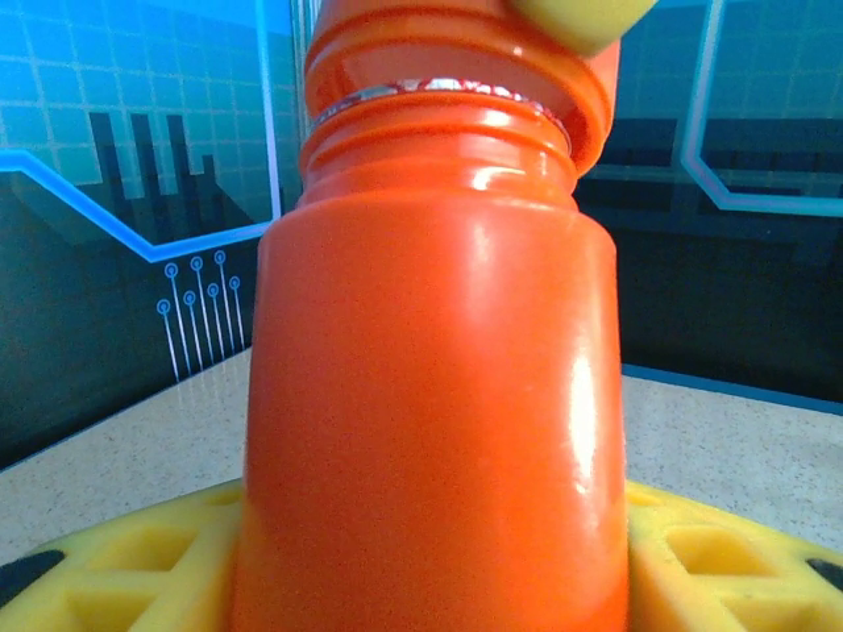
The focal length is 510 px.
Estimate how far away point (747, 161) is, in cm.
54.6
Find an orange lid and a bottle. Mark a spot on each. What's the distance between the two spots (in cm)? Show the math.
Orange lid: pixel (370, 42), depth ≈ 6.3 cm
Bottle: pixel (435, 447), depth ≈ 5.0 cm
Difference across the image ≈ 4.7 cm
Depth difference = 6.3 - 5.0 = 1.3 cm
Distance = √(difference across the image² + depth difference²) = √(4.7² + 1.3²) = 4.9 cm
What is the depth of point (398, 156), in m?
0.06
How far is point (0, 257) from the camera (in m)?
0.44
